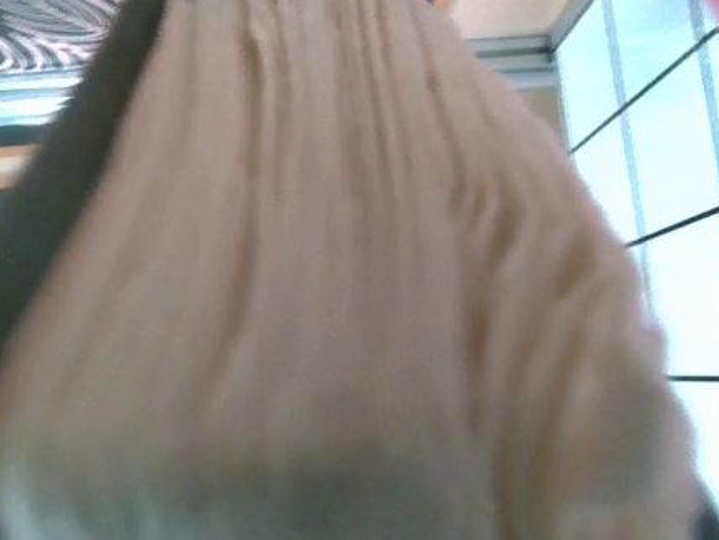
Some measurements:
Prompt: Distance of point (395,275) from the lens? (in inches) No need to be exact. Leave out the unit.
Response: 3

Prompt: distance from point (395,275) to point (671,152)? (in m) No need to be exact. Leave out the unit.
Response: 0.44

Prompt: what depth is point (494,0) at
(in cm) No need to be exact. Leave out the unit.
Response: 60

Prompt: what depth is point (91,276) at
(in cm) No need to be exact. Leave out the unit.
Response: 6

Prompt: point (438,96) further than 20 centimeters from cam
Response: No.

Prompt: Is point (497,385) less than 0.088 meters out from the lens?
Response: Yes.

